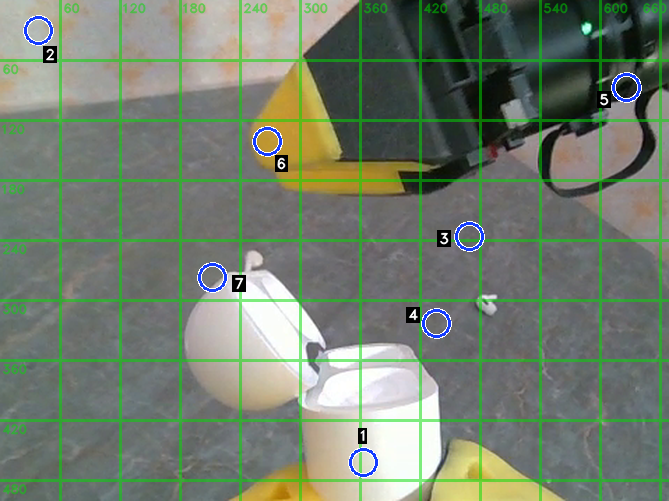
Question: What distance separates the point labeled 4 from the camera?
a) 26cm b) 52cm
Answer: b

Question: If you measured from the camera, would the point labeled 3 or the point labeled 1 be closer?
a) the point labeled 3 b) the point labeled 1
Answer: b

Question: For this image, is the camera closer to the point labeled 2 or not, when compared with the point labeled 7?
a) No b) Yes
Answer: a

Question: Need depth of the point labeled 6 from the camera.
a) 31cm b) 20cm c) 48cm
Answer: b

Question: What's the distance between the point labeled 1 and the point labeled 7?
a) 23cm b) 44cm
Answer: b

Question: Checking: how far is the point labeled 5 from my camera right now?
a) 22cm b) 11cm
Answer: a

